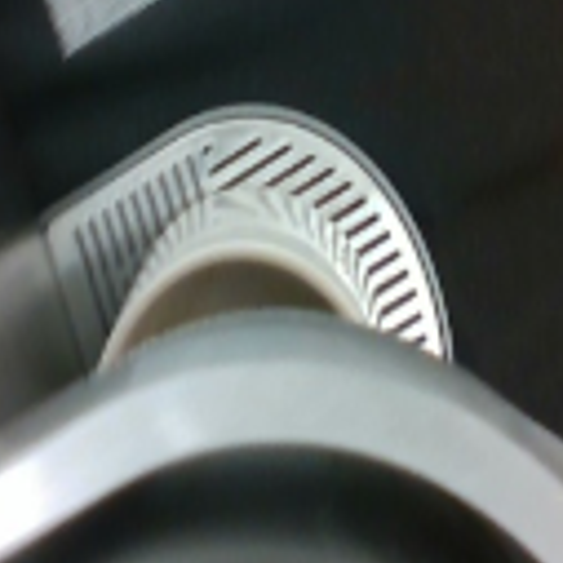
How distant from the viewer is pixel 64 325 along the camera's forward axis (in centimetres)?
39.4

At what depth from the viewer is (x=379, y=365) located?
13.2 centimetres

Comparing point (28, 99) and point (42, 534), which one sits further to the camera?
point (28, 99)

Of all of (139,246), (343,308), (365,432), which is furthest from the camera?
(139,246)

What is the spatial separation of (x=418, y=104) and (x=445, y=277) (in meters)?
0.05

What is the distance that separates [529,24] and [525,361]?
8.6 centimetres

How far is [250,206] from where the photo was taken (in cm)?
38.7

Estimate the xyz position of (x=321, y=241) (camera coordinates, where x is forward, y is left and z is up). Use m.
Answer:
(0.381, -0.014, 0.009)

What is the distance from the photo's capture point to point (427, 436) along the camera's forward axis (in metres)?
0.13

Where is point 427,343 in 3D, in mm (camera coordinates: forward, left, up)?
(401, -54, -15)

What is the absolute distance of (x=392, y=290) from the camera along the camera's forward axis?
1.308ft

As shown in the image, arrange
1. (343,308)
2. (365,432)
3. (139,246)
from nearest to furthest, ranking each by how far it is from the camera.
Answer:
(365,432) < (343,308) < (139,246)

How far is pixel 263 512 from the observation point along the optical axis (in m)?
0.13

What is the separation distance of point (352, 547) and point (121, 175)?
0.28 m

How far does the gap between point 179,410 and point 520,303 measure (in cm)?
30.8

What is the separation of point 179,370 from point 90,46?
0.961 ft

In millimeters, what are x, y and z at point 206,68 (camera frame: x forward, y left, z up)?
(414, 29, 54)

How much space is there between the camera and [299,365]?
131mm

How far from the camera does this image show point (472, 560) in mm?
135

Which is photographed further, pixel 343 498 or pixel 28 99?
pixel 28 99

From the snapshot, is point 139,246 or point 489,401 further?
point 139,246

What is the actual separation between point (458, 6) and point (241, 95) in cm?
8.5

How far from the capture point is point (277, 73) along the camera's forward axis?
41.4 cm
